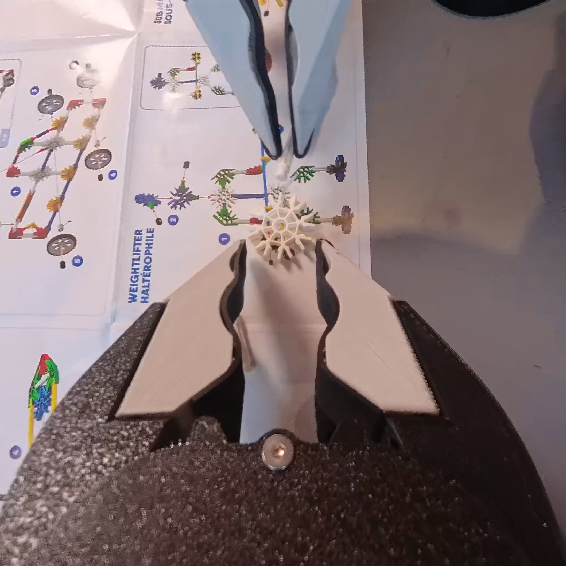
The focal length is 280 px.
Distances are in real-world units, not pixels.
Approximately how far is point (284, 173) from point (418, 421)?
0.14 meters

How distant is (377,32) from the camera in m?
0.17

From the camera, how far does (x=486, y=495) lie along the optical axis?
0.05m

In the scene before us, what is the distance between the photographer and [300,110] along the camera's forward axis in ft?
0.39

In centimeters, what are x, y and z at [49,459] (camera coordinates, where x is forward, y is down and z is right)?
(5.6, 3.4, -4.5)

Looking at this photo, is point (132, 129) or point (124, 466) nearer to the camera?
point (124, 466)

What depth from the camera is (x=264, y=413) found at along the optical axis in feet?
0.48

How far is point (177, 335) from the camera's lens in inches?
3.25

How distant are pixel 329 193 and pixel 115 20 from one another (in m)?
0.19

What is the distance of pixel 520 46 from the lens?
6.22 inches

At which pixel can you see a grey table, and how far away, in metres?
[458, 157], 0.154 metres

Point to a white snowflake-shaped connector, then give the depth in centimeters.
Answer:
(281, 225), 15.8 centimeters

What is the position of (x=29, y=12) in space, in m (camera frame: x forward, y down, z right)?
(0.192, -0.190, -0.177)

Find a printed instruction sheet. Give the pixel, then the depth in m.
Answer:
(60,294), 0.167 m

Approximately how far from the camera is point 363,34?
0.553 ft

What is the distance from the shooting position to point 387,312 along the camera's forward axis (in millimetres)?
91

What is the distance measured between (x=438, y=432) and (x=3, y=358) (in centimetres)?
21.9

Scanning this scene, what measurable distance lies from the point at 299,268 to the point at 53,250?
148 millimetres

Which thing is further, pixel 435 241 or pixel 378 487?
pixel 435 241

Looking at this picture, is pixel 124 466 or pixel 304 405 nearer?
pixel 124 466
